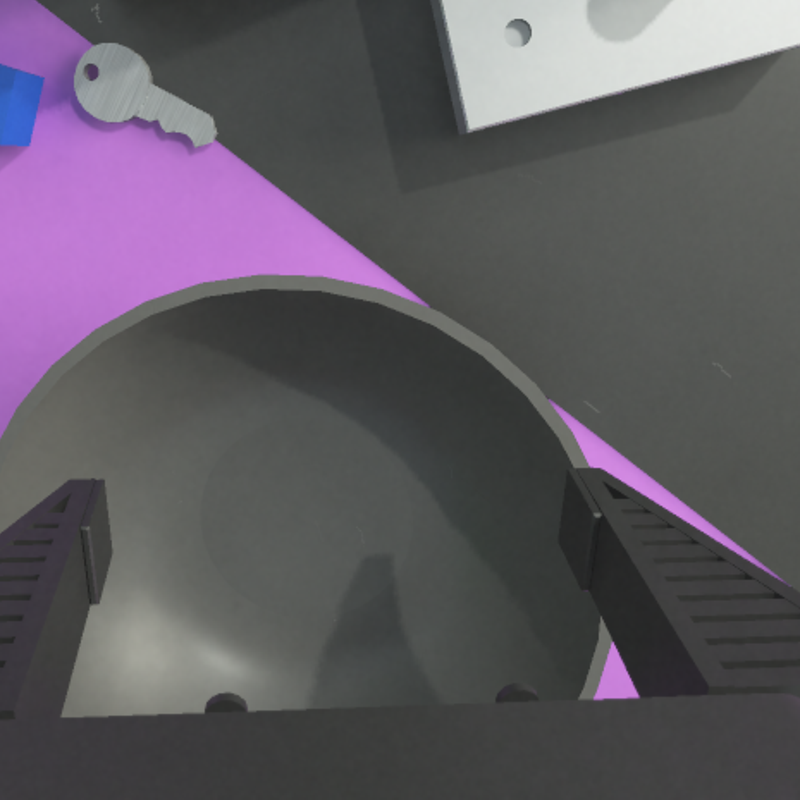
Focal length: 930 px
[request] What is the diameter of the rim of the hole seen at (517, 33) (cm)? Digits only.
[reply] 0.6
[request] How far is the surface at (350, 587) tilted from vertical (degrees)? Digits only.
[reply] 90
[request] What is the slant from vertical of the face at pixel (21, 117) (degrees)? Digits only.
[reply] 0
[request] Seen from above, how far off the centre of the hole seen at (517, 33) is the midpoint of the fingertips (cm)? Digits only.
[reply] 9.5
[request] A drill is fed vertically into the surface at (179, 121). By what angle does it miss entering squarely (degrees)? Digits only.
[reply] 0
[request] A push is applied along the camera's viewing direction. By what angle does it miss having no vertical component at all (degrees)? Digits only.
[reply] 76
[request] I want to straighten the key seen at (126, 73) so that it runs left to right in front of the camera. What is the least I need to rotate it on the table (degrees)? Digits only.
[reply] 38
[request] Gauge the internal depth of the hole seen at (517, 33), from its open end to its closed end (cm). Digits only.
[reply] 0.3
